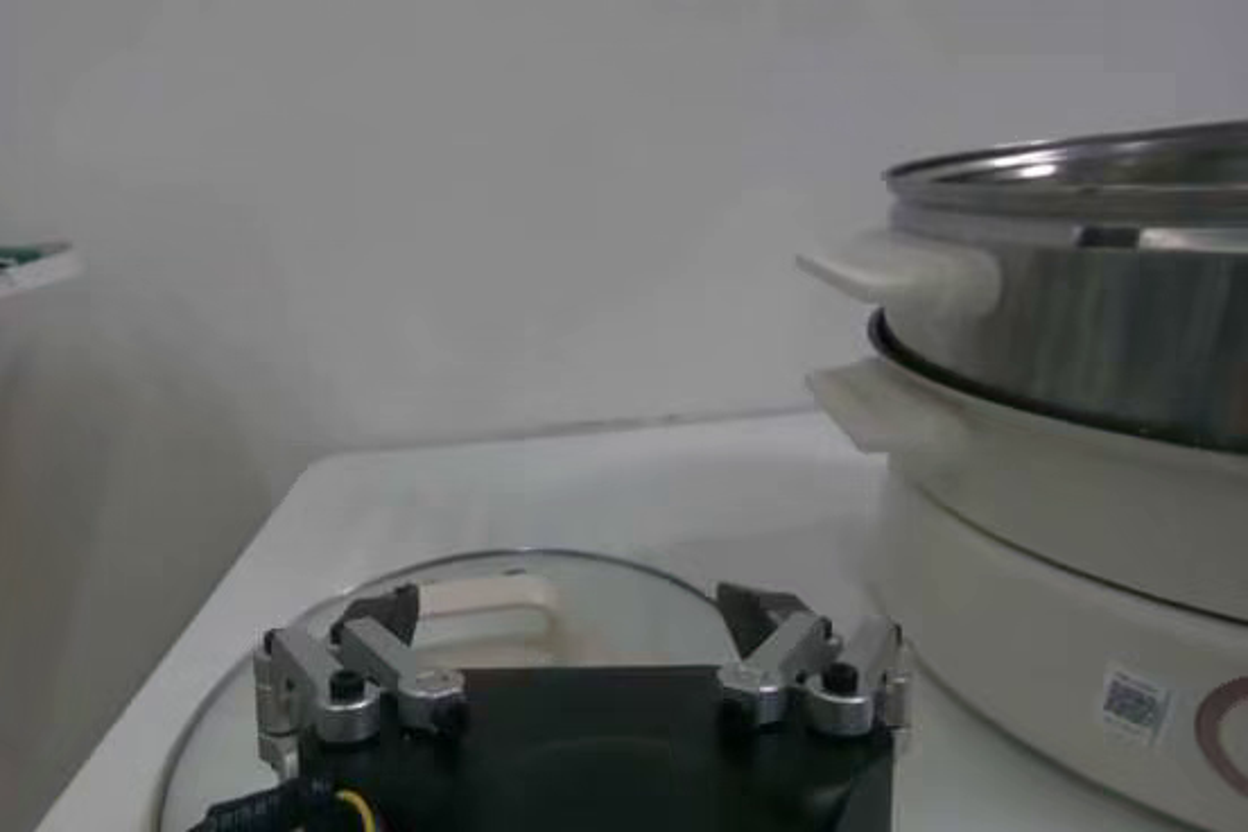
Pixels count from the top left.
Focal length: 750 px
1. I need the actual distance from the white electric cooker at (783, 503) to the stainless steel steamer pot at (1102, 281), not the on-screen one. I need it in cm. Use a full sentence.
The real-world distance between the white electric cooker at (783, 503) and the stainless steel steamer pot at (1102, 281) is approximately 30.8 cm.
